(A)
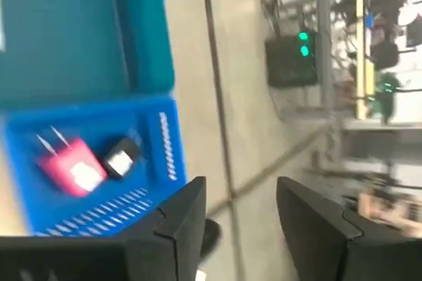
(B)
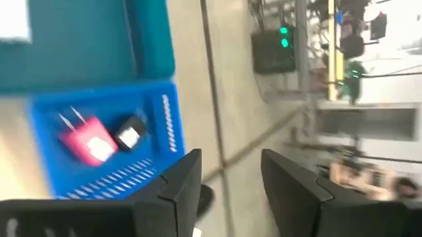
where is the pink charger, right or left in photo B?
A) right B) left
B
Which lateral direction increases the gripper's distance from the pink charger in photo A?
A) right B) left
A
